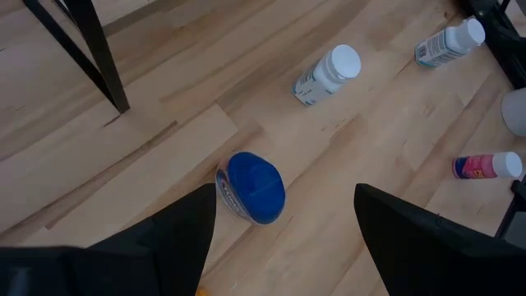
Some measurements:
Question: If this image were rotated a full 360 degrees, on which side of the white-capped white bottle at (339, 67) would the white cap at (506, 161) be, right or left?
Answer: Right.

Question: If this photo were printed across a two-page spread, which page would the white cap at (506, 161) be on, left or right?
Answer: Right.

